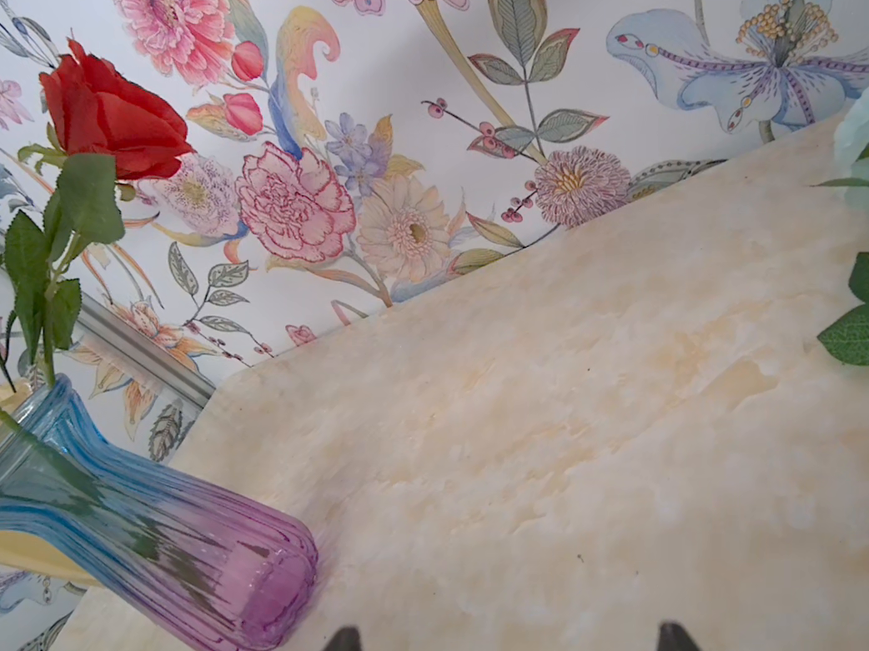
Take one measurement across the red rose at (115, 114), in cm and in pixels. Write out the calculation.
Physical size: about 4.1 cm
Edges: (89, 152), (136, 84)
Apparent size = sqrt((136 - 89)^2 + (152 - 84)^2) = 83 px
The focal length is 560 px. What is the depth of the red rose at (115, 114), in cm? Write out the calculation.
Distance from the camera = focal length * physical size / apparent size = 560 * 4.1 / 83 = 27.7 cm
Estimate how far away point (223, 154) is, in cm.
56.8
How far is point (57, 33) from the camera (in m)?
0.516
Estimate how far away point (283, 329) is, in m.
0.757
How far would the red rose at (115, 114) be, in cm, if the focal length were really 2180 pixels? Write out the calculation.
Distance from the camera = focal length * physical size / apparent size = 2180 * 4.1 / 83 = 107.7 cm
